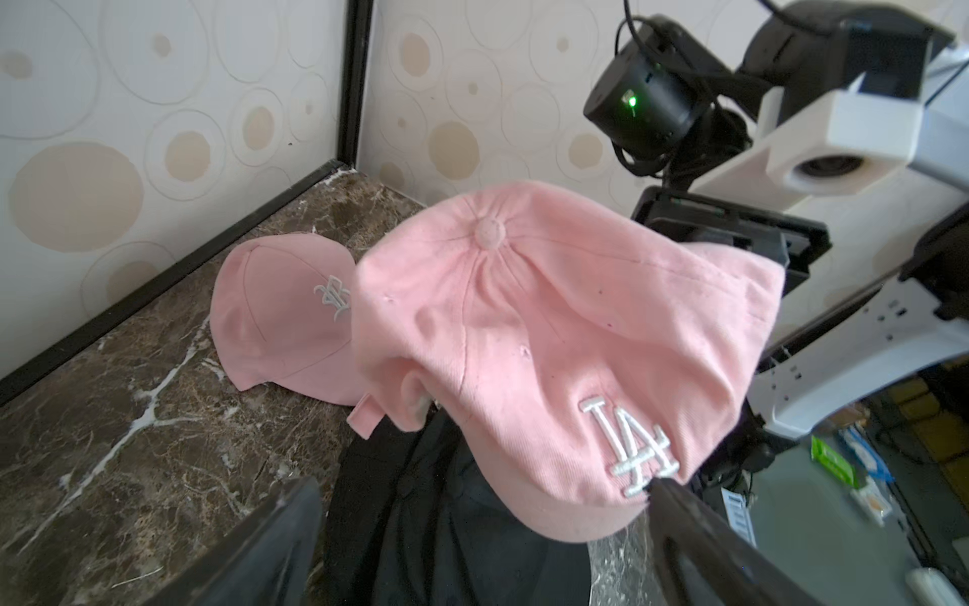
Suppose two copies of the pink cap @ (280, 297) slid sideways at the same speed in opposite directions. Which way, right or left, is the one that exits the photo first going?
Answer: left
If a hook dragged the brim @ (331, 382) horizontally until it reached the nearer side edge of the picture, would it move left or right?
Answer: left
